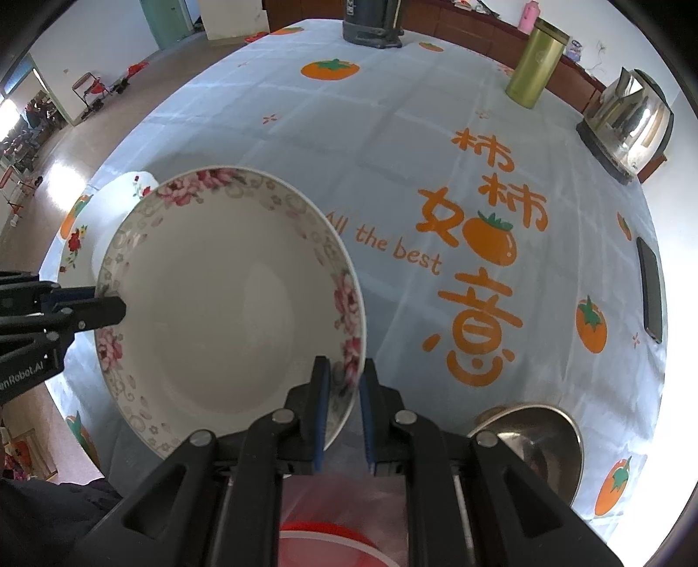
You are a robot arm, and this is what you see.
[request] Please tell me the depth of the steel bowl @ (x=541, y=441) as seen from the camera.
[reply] 116 mm
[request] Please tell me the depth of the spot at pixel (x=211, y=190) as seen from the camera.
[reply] 128 mm
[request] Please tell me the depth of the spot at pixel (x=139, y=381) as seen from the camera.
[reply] 130 mm
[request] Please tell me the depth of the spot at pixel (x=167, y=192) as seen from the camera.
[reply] 123 mm
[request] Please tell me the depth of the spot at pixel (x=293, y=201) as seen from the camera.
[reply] 121 mm
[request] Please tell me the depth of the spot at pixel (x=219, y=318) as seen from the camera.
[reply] 145 mm
